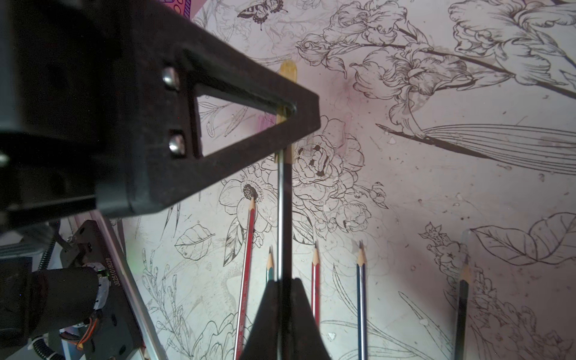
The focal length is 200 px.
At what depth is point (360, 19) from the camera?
258mm

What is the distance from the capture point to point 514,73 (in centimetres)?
18.6

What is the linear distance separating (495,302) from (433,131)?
136 mm

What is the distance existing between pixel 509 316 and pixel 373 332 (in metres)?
0.094

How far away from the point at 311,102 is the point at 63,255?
41.2cm

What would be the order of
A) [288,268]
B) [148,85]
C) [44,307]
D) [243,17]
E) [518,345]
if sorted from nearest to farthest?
1. [148,85]
2. [288,268]
3. [518,345]
4. [44,307]
5. [243,17]

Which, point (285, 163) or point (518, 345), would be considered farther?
point (518, 345)

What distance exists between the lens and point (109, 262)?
280 mm

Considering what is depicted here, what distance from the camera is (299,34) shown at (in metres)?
0.285

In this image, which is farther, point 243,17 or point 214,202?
point 243,17

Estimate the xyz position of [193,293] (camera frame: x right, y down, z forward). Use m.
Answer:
(-0.103, 0.125, 0.233)

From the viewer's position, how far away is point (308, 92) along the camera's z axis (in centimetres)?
9.5

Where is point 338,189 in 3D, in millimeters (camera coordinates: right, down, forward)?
(58, 12, 210)

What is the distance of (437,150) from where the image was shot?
7.47 inches

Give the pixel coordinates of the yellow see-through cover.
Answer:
(288, 71)

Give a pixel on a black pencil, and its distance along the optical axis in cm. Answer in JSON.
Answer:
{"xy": [284, 212], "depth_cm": 9.7}

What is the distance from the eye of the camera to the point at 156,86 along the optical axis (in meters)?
0.063

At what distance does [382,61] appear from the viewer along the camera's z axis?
233mm

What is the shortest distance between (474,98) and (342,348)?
245mm
